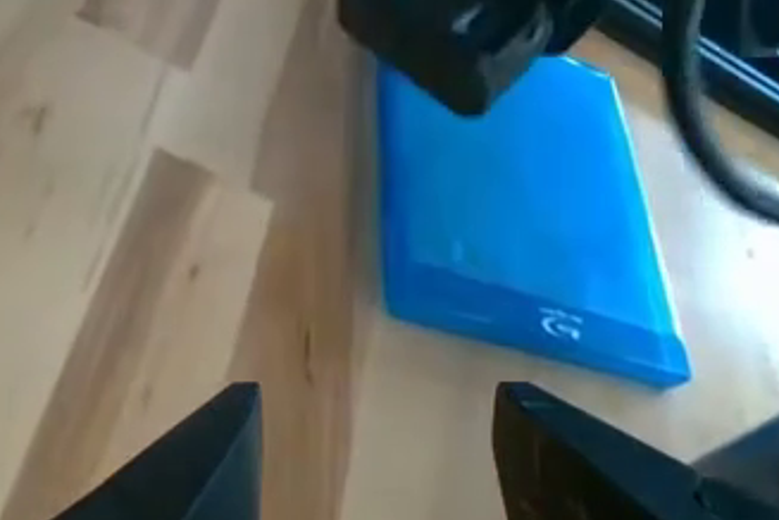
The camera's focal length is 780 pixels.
How far left/right must the TCP travel to sit in line with the blue case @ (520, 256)?
[1] 68 millimeters to the right [2] 68 millimeters to the left
-> 1
how far ahead along the gripper direction is the blue case
[1] 181 millimeters [2] 548 millimeters [3] 952 millimeters [4] 315 millimeters
-> 1
